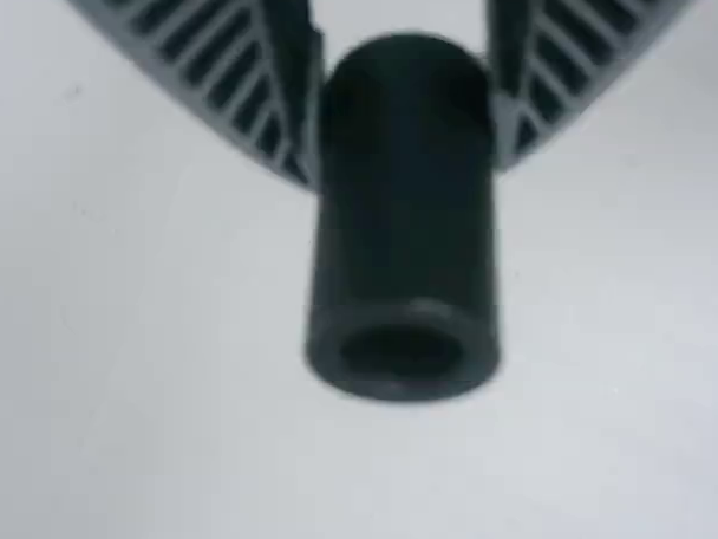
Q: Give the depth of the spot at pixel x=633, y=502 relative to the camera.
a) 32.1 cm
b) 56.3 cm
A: a) 32.1 cm
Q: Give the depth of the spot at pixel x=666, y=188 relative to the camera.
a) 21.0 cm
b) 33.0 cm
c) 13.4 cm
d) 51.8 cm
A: b) 33.0 cm
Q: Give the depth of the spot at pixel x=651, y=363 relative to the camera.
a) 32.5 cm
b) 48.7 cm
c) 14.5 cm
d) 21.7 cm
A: a) 32.5 cm
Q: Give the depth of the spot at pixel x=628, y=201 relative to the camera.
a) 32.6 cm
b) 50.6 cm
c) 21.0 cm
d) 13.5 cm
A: a) 32.6 cm
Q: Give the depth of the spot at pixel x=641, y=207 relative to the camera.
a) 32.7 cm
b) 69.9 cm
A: a) 32.7 cm
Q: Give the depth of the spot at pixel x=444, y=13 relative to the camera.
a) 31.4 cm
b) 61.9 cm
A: a) 31.4 cm
